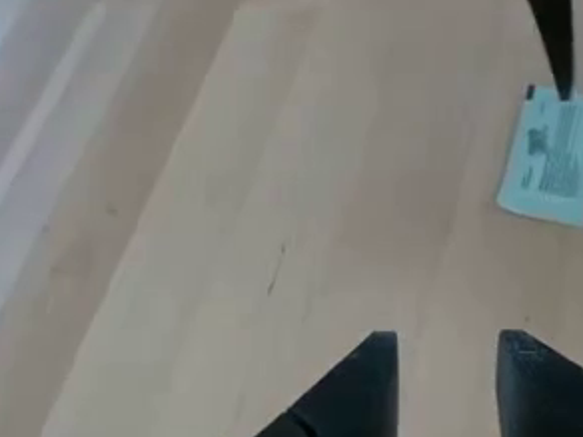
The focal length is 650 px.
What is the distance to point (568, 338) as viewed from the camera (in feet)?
0.72

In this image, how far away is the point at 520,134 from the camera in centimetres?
26.6

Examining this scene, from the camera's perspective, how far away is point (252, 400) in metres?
0.25

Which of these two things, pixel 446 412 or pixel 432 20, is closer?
pixel 446 412

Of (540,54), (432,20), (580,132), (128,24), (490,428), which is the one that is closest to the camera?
(490,428)

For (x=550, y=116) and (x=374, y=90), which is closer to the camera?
(x=550, y=116)

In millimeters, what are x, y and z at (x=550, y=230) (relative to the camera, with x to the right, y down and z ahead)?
(101, 5, 242)

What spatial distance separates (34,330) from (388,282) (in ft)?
0.52

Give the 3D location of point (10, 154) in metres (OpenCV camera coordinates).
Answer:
(-0.143, -0.032, 0.353)

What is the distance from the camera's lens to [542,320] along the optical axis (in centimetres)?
22.7

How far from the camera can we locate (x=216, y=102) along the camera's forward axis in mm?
327

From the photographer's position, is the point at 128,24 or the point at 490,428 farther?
the point at 128,24

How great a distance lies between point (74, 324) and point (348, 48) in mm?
179

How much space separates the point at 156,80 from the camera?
34.7 centimetres

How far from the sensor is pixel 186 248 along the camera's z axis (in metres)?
0.29

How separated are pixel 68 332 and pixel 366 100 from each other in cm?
16.7

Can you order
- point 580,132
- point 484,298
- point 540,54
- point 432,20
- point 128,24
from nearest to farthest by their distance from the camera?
point 484,298
point 580,132
point 540,54
point 432,20
point 128,24

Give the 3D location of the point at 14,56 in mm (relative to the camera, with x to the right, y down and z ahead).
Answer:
(-156, -91, 391)

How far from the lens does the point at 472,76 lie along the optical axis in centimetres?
28.8

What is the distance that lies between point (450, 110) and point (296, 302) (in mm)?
108

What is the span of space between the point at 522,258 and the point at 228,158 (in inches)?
5.58

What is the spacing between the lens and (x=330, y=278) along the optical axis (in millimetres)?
262

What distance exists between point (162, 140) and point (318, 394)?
0.26 meters
